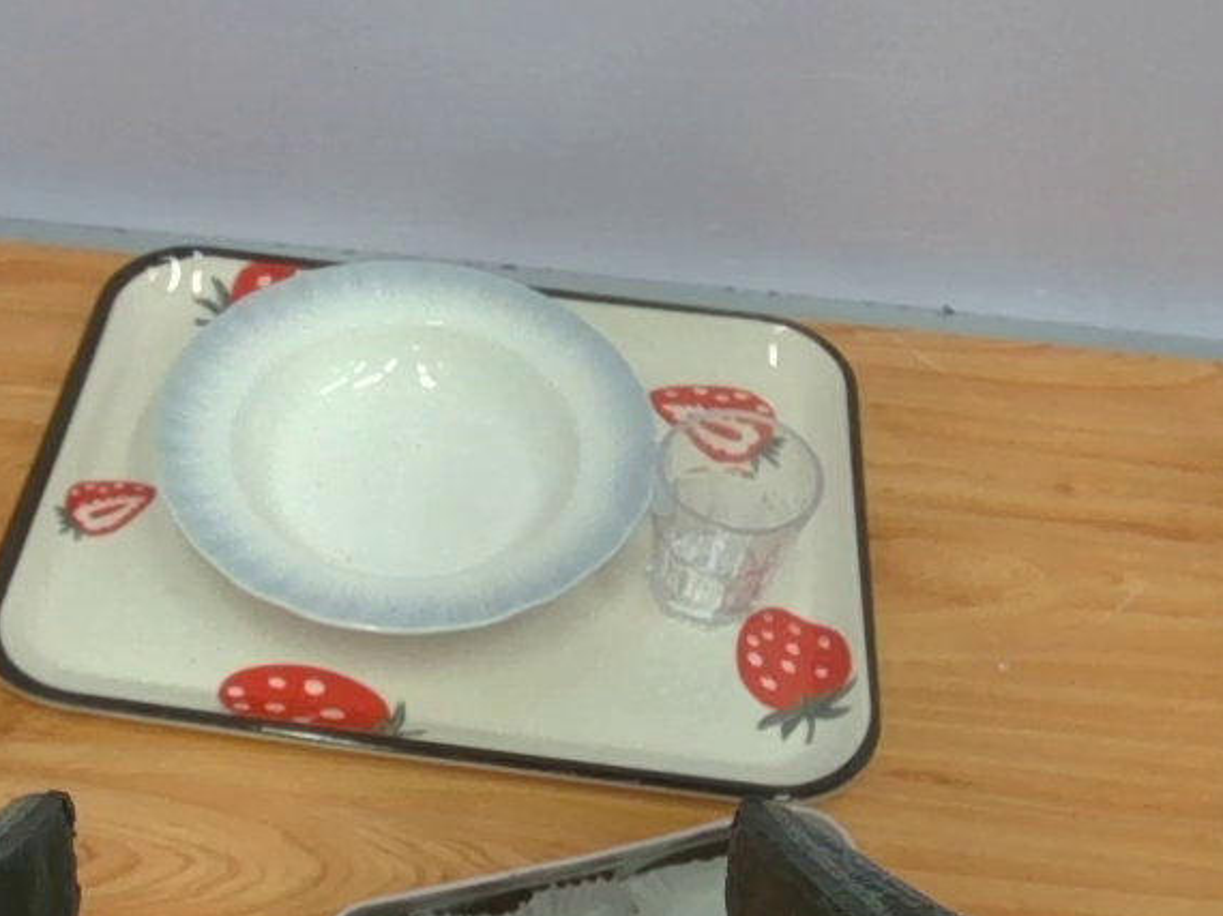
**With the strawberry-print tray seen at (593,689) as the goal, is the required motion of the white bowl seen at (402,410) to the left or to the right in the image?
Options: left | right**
right

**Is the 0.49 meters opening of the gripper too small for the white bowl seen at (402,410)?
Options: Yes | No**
No

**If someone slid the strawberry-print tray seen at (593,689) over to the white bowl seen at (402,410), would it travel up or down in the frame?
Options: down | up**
up

